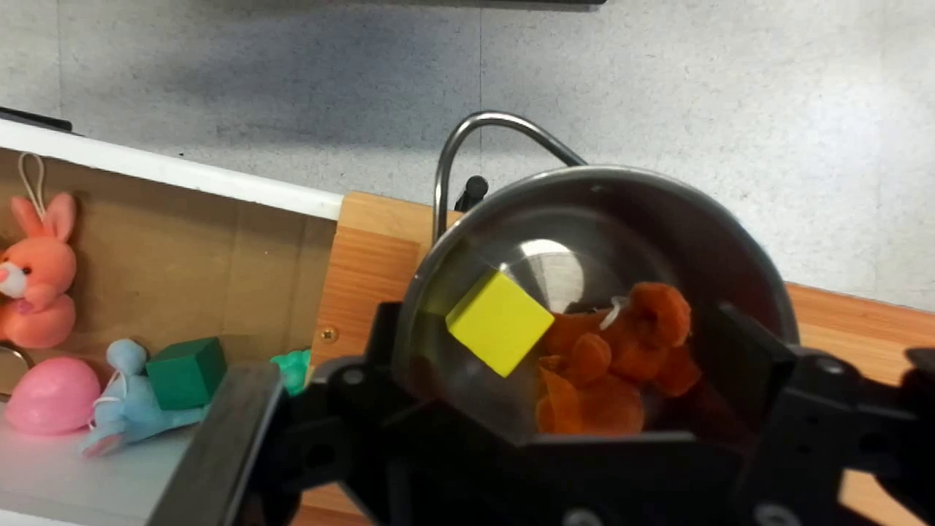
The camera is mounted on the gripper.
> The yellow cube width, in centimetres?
roughly 3.3 centimetres
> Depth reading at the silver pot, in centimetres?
roughly 20.9 centimetres
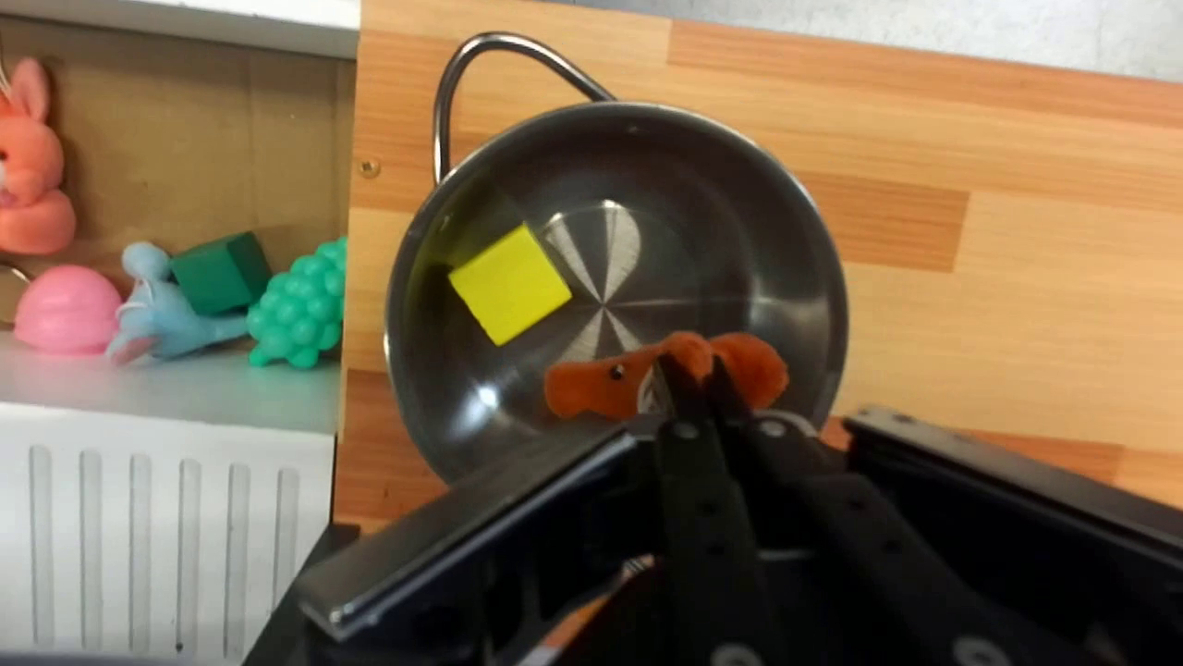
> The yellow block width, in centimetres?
roughly 3.0 centimetres
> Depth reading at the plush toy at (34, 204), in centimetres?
roughly 30.5 centimetres
